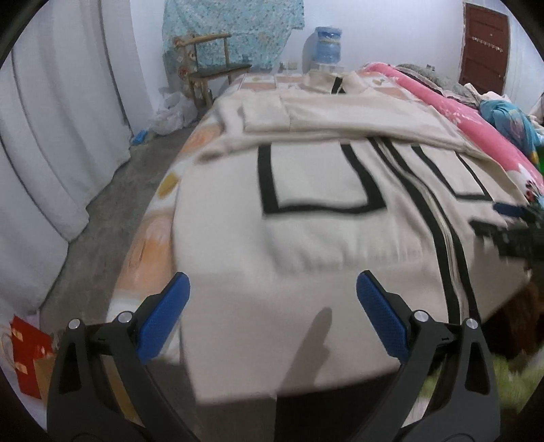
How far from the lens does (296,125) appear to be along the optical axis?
26.0cm

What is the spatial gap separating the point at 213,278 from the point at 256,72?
208.6 centimetres

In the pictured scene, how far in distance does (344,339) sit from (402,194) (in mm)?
148

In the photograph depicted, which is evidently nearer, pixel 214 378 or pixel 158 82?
pixel 214 378

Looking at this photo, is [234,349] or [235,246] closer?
[234,349]

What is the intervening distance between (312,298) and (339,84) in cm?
43.9

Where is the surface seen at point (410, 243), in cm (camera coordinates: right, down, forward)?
(11.4, 2.2, 14.6)

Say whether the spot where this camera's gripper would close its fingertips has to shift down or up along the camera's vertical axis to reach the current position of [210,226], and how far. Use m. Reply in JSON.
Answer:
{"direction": "up", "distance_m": 0.027}

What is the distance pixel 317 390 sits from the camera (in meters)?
0.09

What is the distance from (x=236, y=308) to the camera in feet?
0.41

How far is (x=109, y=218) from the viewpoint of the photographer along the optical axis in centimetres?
85.8

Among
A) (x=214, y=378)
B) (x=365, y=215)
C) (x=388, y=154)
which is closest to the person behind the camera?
(x=214, y=378)

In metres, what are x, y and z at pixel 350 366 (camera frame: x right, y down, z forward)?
(0.048, 0.093, 0.099)

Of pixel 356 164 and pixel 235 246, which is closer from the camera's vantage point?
pixel 235 246

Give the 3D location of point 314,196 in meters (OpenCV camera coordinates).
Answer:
(0.036, -0.018, 0.183)

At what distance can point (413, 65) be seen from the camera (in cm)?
57.0

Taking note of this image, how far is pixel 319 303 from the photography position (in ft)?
0.41

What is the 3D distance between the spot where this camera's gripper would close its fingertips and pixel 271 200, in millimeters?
71

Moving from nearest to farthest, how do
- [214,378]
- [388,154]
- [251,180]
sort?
[214,378] < [251,180] < [388,154]

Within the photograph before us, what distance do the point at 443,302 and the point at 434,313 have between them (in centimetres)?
1.4

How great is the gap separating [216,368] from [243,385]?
20mm

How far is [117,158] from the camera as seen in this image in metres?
1.13

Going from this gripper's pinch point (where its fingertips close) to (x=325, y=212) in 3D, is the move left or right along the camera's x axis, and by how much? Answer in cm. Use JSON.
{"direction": "right", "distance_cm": 4.3}

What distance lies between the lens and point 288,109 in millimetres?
291

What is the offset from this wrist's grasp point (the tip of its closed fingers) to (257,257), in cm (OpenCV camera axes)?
(-1.1, -0.5, 1.7)

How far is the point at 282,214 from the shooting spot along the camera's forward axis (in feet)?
0.56

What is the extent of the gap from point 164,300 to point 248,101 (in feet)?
1.13
